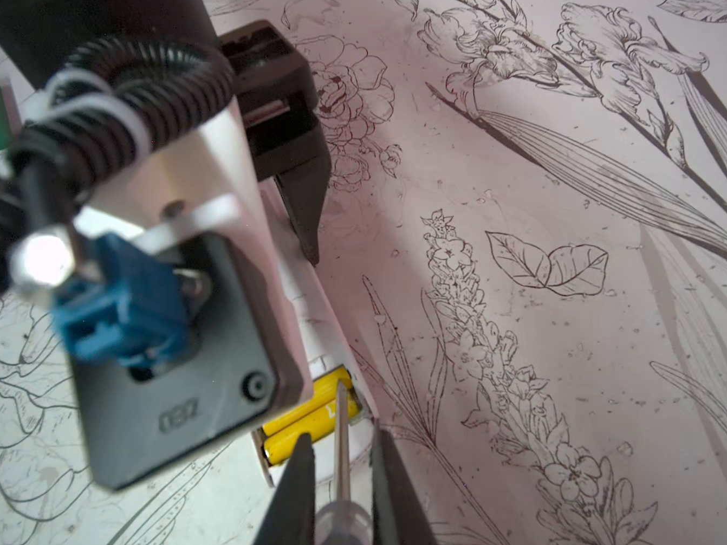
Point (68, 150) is 0.151 meters above the work surface.
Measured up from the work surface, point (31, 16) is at 0.134 meters.
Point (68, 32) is 0.129 meters above the work surface.
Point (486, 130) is 0.000 meters above the work surface.
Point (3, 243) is 0.147 meters above the work surface.
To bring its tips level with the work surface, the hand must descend 0.081 meters.
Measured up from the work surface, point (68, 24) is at 0.131 meters.
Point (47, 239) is 0.153 meters above the work surface.
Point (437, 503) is 0.000 meters above the work surface.
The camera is 0.188 meters above the work surface.
